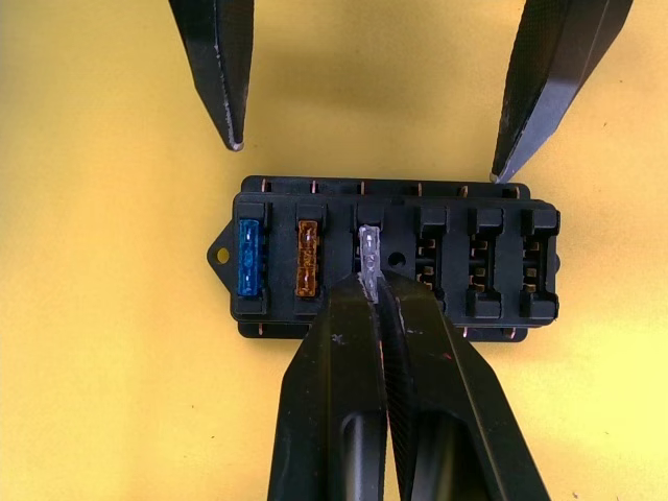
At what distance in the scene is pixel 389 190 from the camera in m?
0.127

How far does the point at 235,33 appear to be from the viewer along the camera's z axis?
9.6cm

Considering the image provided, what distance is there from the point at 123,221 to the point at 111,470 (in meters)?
0.079

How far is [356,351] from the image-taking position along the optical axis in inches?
2.56

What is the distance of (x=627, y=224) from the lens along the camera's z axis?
0.139 metres

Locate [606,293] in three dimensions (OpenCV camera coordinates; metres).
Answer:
(0.090, 0.014, 0.137)

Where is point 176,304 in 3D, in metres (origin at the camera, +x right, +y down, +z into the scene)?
(-0.051, 0.017, 0.134)

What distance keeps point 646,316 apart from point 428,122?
0.096 metres

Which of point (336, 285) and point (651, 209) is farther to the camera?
point (651, 209)

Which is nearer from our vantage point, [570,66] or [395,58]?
[570,66]

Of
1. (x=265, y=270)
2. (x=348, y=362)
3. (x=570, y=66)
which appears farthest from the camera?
(x=265, y=270)

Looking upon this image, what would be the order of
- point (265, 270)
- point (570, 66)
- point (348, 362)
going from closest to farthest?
1. point (348, 362)
2. point (570, 66)
3. point (265, 270)

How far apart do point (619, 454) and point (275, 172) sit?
14.3 centimetres

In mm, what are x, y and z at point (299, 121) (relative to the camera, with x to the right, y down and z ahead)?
(-12, -43, 138)

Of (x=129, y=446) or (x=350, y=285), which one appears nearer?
(x=350, y=285)

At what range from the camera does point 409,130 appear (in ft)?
0.457

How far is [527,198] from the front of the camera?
126mm

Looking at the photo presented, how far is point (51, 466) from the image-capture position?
0.426 ft

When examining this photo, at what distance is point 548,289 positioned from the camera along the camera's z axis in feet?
0.385

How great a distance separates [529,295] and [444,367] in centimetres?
6.4

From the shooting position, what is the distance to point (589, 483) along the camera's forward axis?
131 mm

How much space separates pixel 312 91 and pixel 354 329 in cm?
9.7

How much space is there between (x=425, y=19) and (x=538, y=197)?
72mm
